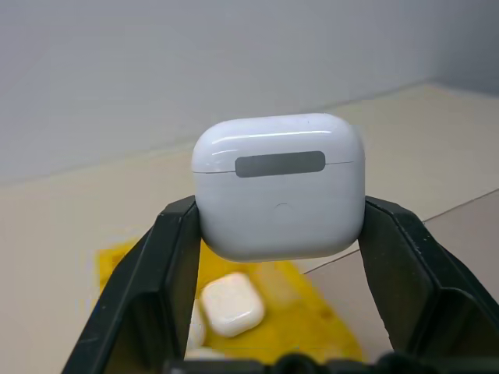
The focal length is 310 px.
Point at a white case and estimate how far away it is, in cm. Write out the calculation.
Location: (279, 179)
Opposite edges: (196, 193), (363, 182)
Size in pixels = √((363 − 196)² + (193 − 182)²) = 167 px
Actual size ≈ 4.7 cm
Distance = focal length × actual size / size in pixels = 310 × 4.7 / 167 = 8.7 cm
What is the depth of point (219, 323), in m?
0.22
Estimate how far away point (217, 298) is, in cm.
24.0
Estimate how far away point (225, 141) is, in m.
0.08
